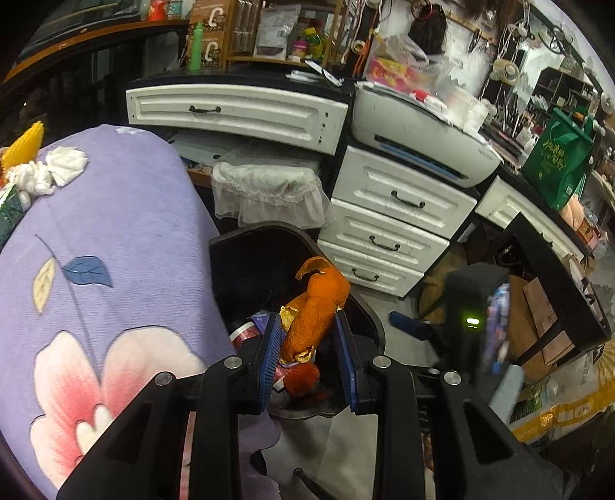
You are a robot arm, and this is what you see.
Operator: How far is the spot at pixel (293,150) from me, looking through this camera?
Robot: 0.733 m.
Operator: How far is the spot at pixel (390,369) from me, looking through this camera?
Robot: 0.070 m.
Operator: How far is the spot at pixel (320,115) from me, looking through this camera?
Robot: 0.506 m.
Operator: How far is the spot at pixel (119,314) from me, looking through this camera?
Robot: 0.101 m.
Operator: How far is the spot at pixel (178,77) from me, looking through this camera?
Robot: 0.471 m.
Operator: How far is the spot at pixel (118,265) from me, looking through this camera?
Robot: 0.120 m.
